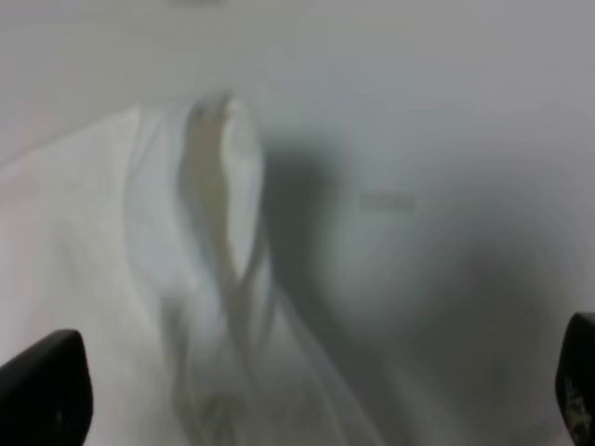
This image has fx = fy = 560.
- Depth estimate for pixel x=382, y=367, please.
- 11.3 inches
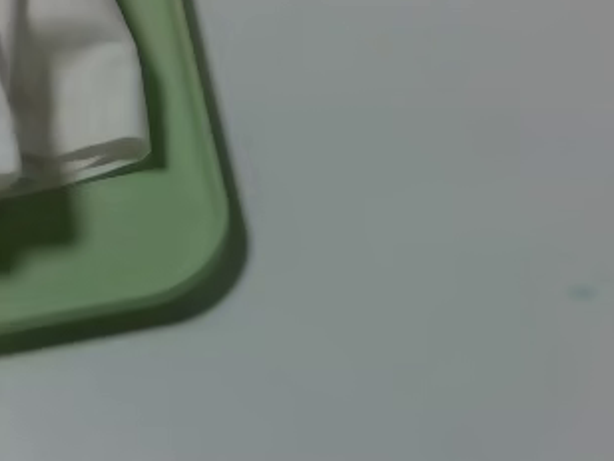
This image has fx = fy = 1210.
- Depth estimate for the tray at pixel x=166, y=136, please.
- 17.6 inches
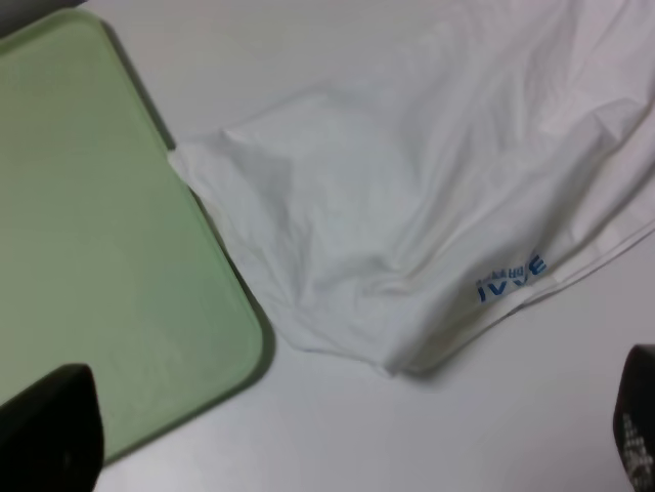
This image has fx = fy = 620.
- Depth estimate for the tray at pixel x=103, y=257, please.
- 19.2 inches
